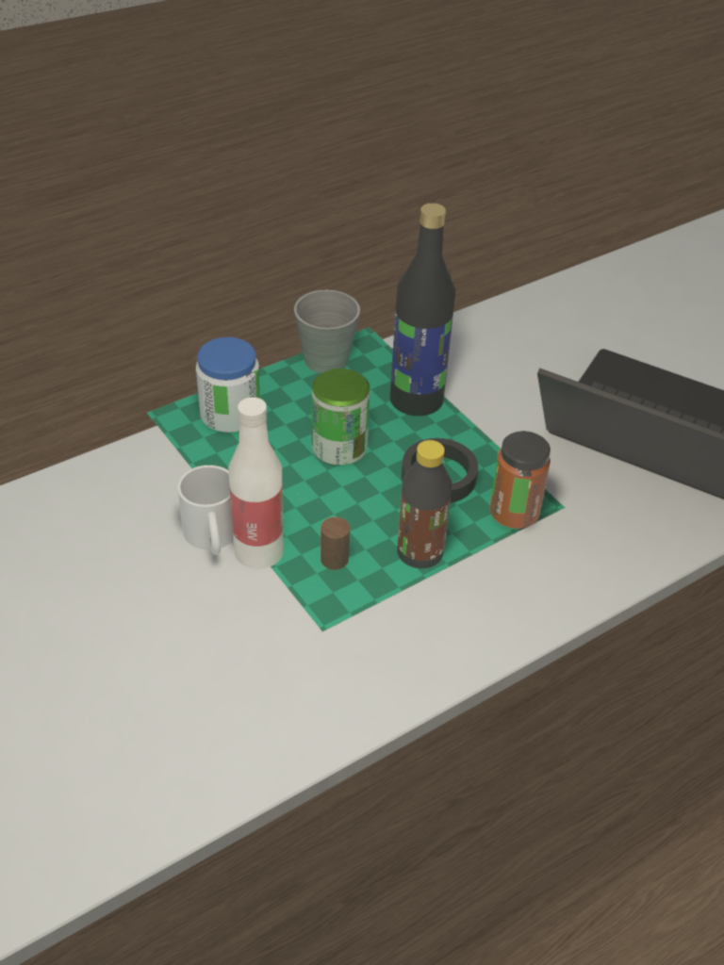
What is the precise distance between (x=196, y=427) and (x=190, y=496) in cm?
17.0

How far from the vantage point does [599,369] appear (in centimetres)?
161.5

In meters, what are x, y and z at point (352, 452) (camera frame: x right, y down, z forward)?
(-0.013, -0.039, 1.458)

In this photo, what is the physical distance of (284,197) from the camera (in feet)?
11.71

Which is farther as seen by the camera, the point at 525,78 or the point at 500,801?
the point at 525,78

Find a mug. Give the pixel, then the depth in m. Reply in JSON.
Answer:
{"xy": [205, 519], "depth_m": 1.324}

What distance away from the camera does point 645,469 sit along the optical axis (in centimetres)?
148.5

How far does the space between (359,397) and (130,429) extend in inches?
58.51

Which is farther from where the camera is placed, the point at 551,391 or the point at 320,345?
the point at 320,345

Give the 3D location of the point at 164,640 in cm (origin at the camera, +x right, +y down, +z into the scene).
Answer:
(-22.3, 17.8, 126.5)

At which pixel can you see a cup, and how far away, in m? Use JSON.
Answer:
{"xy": [326, 341], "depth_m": 1.553}

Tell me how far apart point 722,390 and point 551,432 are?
269mm

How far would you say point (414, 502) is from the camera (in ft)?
4.19

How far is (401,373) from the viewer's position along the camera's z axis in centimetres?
150.8

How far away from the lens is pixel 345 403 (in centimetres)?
139.7

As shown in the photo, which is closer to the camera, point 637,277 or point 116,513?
point 116,513

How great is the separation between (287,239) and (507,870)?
2060 mm

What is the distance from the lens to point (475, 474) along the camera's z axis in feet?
4.71

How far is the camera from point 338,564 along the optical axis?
1.34 metres
